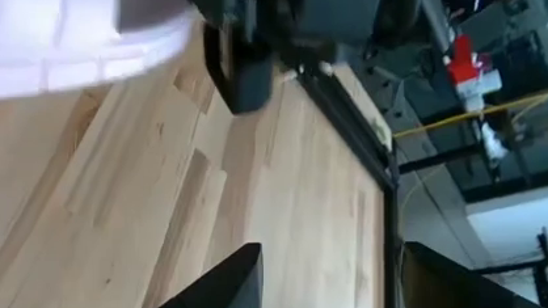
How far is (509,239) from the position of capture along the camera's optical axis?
5.395 metres

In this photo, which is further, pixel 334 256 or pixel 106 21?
pixel 334 256

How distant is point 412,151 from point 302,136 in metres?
3.791

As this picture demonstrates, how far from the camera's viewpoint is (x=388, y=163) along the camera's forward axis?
0.777 m

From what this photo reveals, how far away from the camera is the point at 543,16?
334.9 cm

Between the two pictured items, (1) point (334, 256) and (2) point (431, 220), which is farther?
(2) point (431, 220)

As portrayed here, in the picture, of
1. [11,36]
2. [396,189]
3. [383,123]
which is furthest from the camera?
[383,123]

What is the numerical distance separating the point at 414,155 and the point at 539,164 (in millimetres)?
2144

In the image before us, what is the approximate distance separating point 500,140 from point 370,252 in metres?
2.740

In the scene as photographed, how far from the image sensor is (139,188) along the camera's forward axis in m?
0.326

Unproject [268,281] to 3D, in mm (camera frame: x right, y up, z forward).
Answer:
(-5, -127, 416)

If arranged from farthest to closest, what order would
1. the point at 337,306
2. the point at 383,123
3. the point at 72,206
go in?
the point at 383,123
the point at 337,306
the point at 72,206

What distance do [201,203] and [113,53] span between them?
212 millimetres

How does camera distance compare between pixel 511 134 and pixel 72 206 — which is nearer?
pixel 72 206

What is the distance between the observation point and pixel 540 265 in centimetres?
301.6

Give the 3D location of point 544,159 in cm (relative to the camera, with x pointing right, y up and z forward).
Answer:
(333.5, -6.1, 502.4)

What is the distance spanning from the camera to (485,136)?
2.830 metres

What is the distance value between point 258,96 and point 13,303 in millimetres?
176

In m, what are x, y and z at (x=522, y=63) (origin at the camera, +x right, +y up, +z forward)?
(2.137, 0.777, 3.579)

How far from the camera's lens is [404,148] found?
3.989m

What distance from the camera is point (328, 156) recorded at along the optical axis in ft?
2.014

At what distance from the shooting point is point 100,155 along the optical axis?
30.8 centimetres

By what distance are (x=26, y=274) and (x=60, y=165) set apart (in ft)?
0.237
